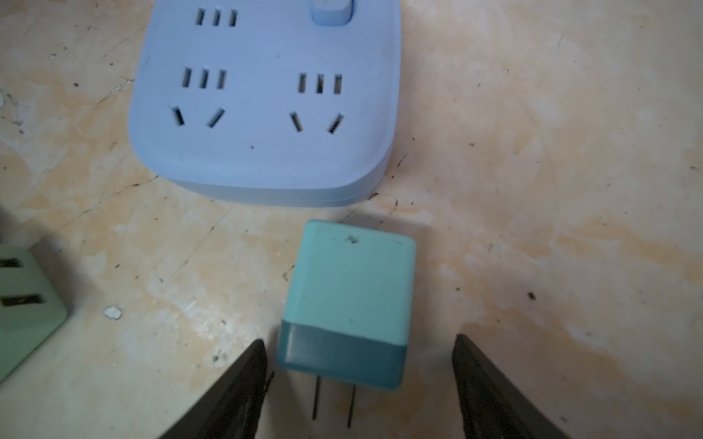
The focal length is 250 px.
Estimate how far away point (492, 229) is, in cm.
10.8
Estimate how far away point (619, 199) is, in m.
0.109
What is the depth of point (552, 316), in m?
0.101
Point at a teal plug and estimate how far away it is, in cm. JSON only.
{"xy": [350, 289], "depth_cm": 8.0}
